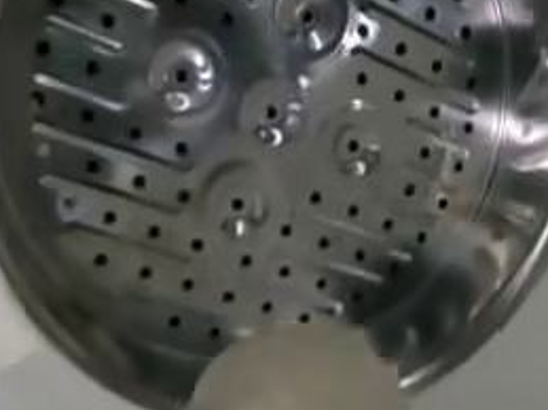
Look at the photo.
### hey which is further back, the surface at (7, 269) or the surface at (254, 134)
Answer in a sentence.
The surface at (254, 134) is deeper.

### Estimate how far from the lens the surface at (301, 148) is. I need it in metres. Tell me briefly.
Roughly 0.385 m from the viewpoint.

### Compare the depth of the surface at (513, 370) and the surface at (498, 299). Which is farther? Answer in a sentence.
My answer is the surface at (513, 370).

### Tell me if the surface at (70, 102) is beyond 0.23 m from the camera.
yes

### From this vantage point, how far off is the surface at (187, 66) (metres)? Answer in a sentence.
The surface at (187, 66) sits about 0.359 m away.

### How far is the surface at (254, 134) to the surface at (187, 66) (metres)? Tell me briefly.
0.050 m or so.

